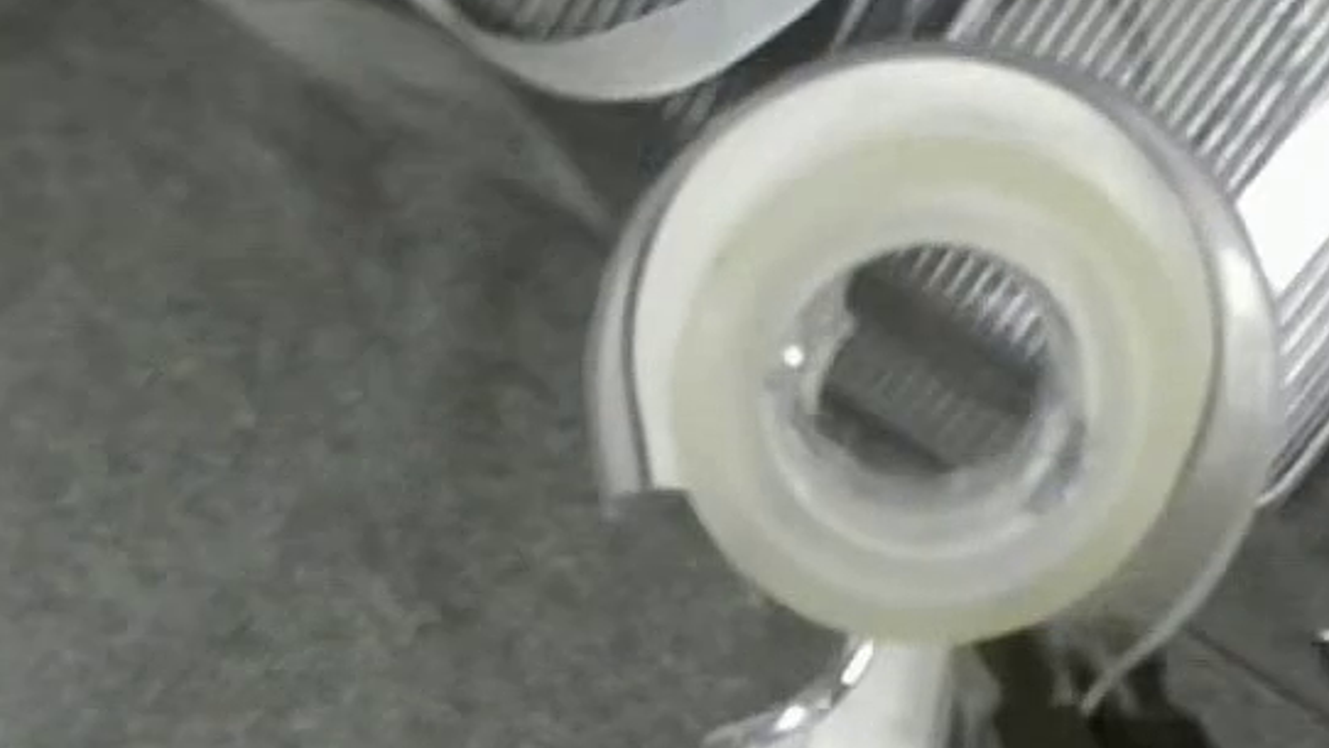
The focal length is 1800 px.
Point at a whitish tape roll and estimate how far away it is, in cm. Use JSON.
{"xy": [923, 150], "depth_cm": 15.8}
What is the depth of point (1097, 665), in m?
0.159
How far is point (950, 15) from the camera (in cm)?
27.0
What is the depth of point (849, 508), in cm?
16.9
